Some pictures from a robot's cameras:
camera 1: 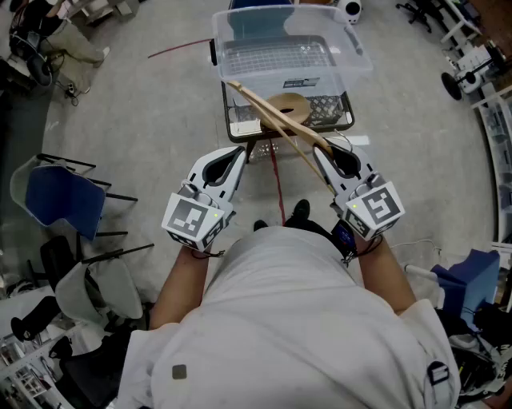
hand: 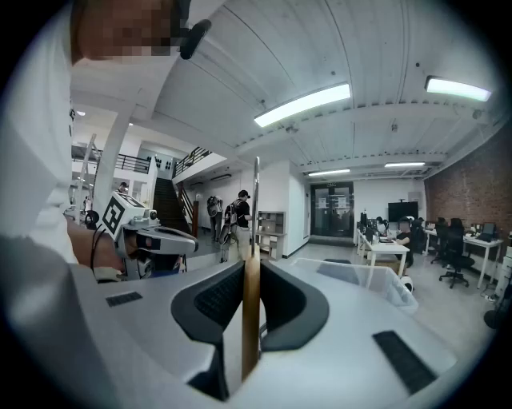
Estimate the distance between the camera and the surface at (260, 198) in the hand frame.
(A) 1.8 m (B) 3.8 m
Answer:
(B)
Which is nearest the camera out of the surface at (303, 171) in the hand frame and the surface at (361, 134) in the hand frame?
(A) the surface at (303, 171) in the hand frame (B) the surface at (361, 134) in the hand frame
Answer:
(B)
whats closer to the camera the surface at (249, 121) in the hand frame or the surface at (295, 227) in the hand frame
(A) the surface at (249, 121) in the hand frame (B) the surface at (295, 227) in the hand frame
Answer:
(A)
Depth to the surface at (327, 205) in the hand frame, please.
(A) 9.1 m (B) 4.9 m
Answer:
(B)
